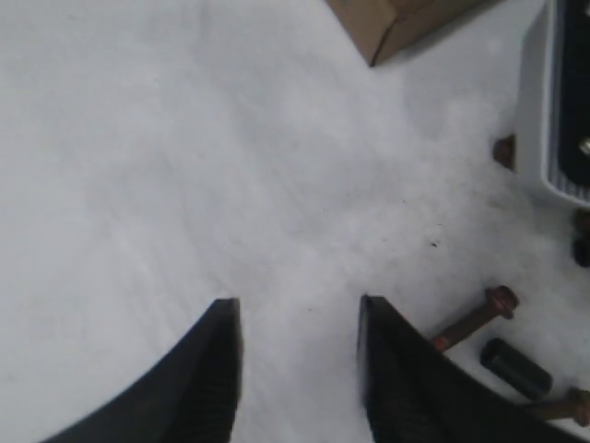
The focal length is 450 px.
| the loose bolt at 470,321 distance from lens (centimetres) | 25 |
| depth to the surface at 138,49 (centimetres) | 28 |
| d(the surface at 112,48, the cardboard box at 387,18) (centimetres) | 17 |
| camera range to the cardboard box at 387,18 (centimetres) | 24 |
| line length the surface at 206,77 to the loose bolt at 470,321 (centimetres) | 21 |
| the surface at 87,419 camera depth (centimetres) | 7 |
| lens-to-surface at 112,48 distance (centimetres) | 28 |
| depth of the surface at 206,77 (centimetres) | 28 |
